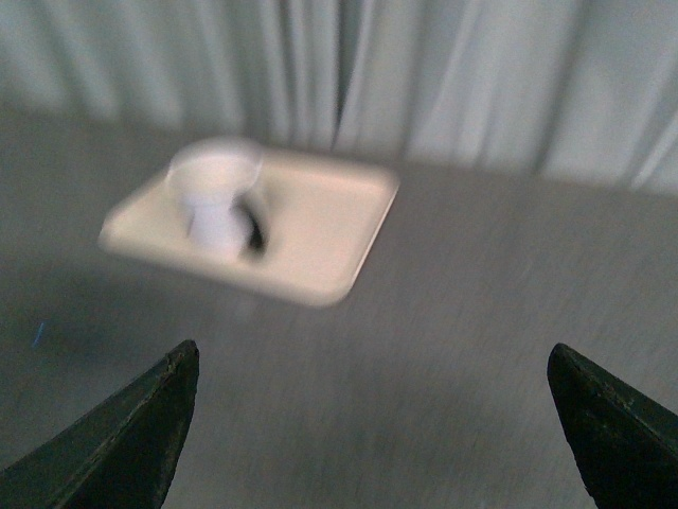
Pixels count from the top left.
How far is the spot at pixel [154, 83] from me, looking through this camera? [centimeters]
Close to 67.7 centimeters.

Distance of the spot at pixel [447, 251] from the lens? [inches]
It's roughly 18.9 inches from the lens.

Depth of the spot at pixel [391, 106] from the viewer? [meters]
Depth: 0.587 meters.

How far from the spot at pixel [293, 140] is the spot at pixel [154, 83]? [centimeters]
I get 24.8 centimeters.

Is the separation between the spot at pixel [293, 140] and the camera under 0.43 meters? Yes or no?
no

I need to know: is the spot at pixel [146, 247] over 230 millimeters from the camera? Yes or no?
yes

